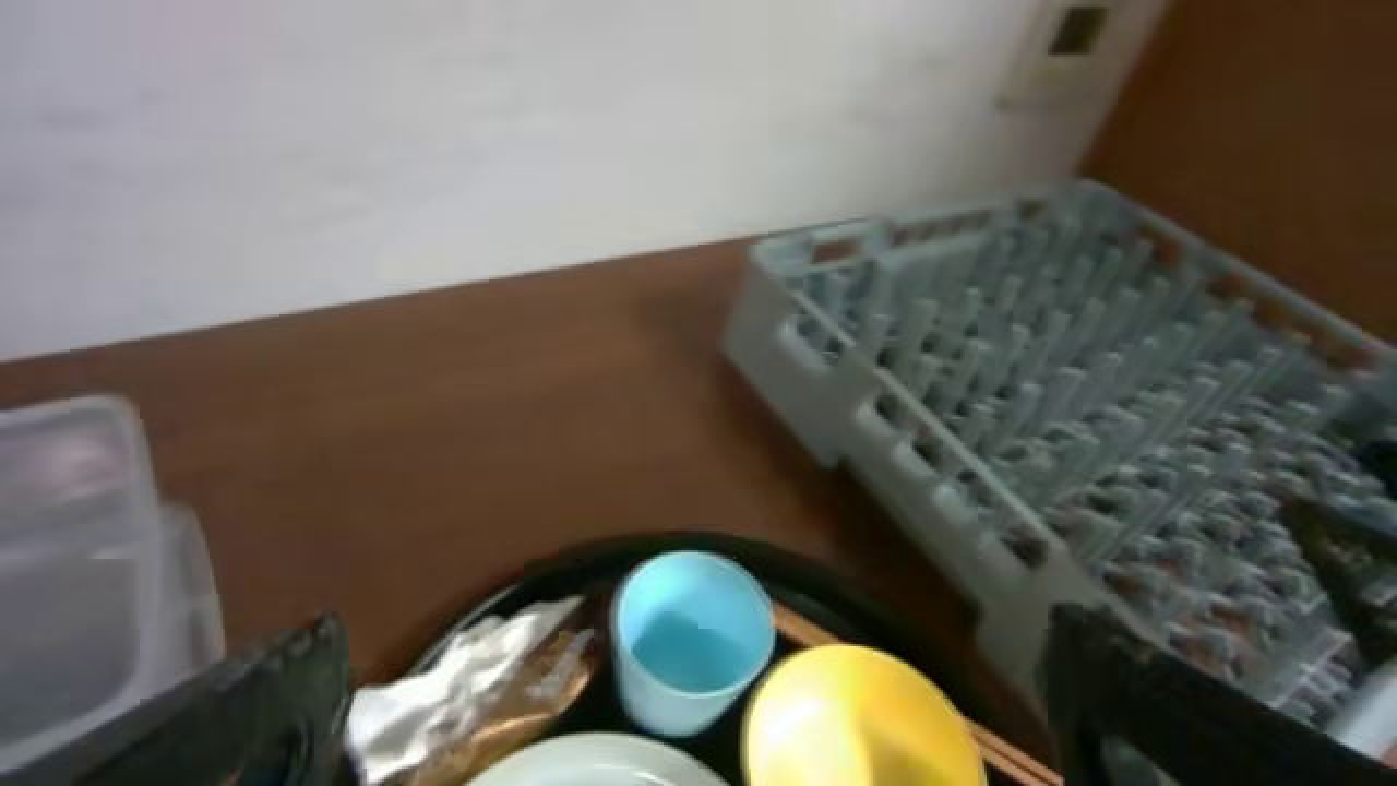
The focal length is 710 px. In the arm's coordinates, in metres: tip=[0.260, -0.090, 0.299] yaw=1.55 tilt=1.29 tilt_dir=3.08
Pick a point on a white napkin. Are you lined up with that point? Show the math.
White napkin: pixel (415, 712)
Spot straight below the gripper: below the picture
Gap right in the picture: about -0.098 m
Gap up in the picture: about 0.097 m
Picture right, in the arm's axes = (cos(yaw), sin(yaw)) = (cos(1.55), sin(1.55)) = (0.021, 1.000)
Picture up, in the arm's axes = (-sin(yaw), cos(yaw)) = (-1.000, 0.021)
Move = gap right * picture right + gap up * picture up = -0.098 * (0.021, 1.000) + 0.097 * (-1.000, 0.021) = (-0.099, -0.096) m
Goal = tip + move = (0.260, -0.090) + (-0.099, -0.096) = (0.161, -0.186) m
Distance to move = sqrt((-0.099)^2 + (-0.096)^2) = 0.138 m
Lined up (within 0.02 m)? 0.138 >= 0.02, so no
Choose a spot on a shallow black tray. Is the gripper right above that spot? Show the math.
Shallow black tray: pixel (802, 586)
Spot straight below the gripper: below the picture
Gap right in the picture: about 0.111 m
Gap up in the picture: about 0.207 m
Picture right, in the arm's axes = (cos(yaw), sin(yaw)) = (cos(1.55), sin(1.55)) = (0.021, 1.000)
Picture up, in the arm's axes = (-sin(yaw), cos(yaw)) = (-1.000, 0.021)
Move = gap right * picture right + gap up * picture up = 0.111 * (0.021, 1.000) + 0.207 * (-1.000, 0.021) = (-0.205, 0.115) m
Goal = tip + move = (0.260, -0.090) + (-0.205, 0.115) = (0.055, 0.025) m
Distance to move = sqrt((-0.205)^2 + 0.115^2) = 0.235 m
Lined up (within 0.02 m)? 0.235 >= 0.02, so no
